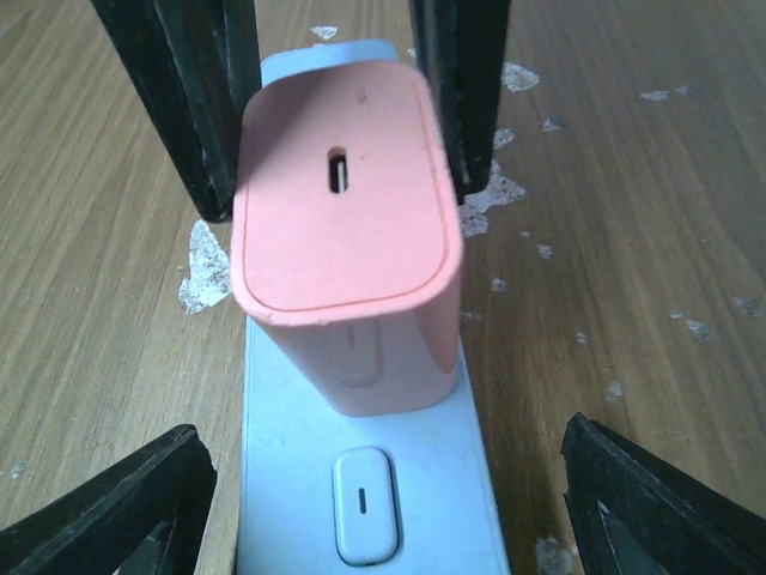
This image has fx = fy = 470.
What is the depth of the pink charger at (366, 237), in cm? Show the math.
True span ~ 2.7 cm
Endpoints: (232, 237), (461, 237)
Span in the image = 461 - 232 = 229 px
Distance = focal length * true span / span in the image = 470 * 2.7 / 229 = 5.5 cm
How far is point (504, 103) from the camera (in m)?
0.17
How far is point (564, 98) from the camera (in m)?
0.17
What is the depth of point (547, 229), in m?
0.14
